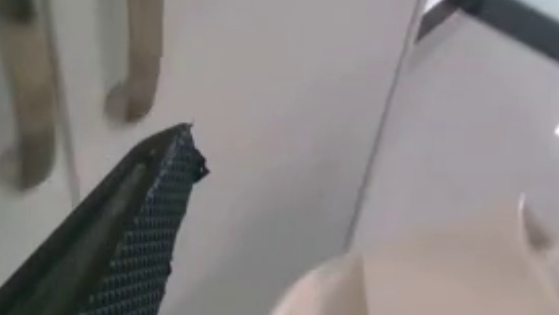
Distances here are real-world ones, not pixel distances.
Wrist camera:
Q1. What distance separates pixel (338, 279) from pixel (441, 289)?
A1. Just about 4.6 cm.

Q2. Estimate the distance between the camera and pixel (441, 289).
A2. Its depth is about 26.8 cm.

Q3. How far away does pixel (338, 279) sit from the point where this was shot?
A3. About 29.0 cm.

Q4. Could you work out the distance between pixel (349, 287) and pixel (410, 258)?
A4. My estimate is 2.9 cm.

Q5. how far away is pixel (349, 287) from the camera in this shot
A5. It's about 28.7 cm away.

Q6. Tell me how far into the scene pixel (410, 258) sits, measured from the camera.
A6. It's roughly 28.5 cm from the lens.

